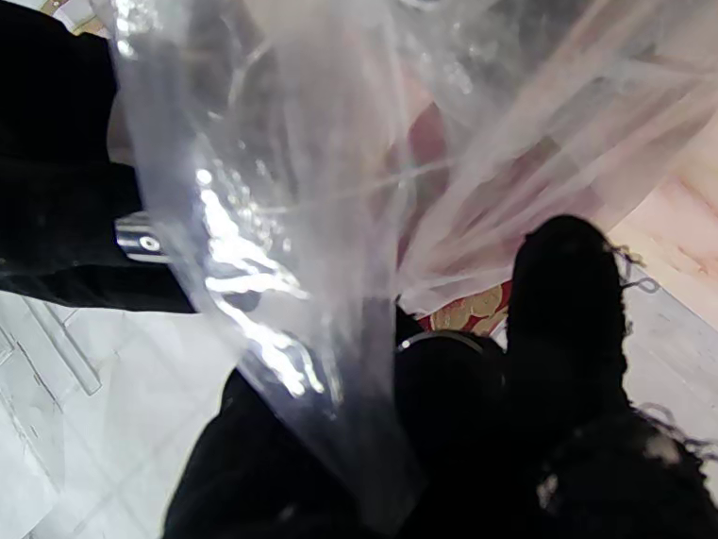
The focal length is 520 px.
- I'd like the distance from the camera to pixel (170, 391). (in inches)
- 23.0 inches.
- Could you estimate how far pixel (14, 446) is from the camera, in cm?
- 62.0 centimeters.
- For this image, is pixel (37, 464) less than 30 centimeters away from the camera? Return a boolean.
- False
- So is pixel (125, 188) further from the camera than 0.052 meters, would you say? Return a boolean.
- True
